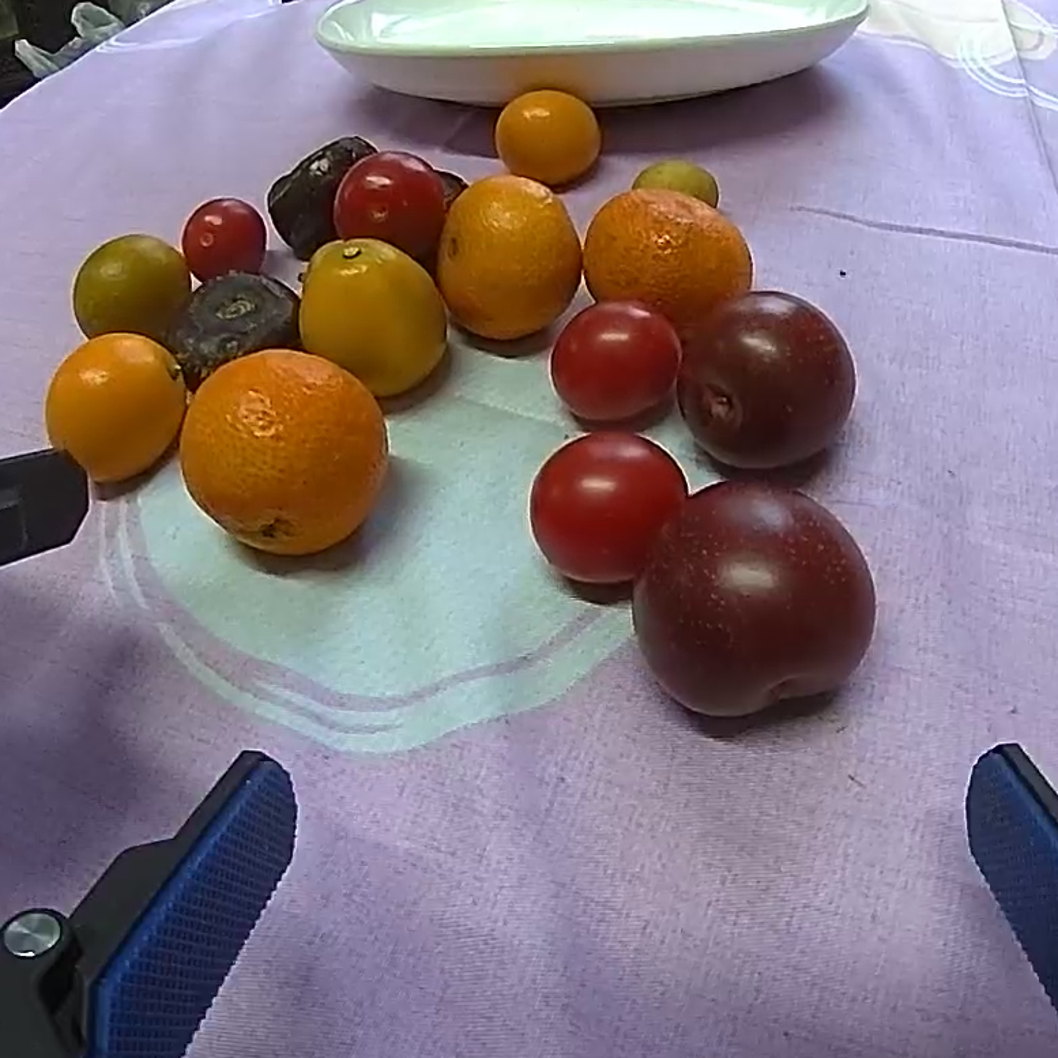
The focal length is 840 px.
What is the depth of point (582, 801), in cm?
13.9
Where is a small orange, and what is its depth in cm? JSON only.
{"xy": [286, 444], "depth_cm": 15.0}
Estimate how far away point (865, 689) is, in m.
0.151
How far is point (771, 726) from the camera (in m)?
0.148
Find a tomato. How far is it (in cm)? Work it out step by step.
Location: (603, 493)
Opposite edges: (557, 570), (643, 438)
Size in the image = √((643 - 557)² + (570 - 438)²) = 158 px
Physical size ≈ 3.0 cm
Depth = focal length · physical size / size in the image = 840 · 3.0 / 158 = 15.9 cm
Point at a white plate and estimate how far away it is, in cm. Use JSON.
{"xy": [671, 44], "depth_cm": 24.9}
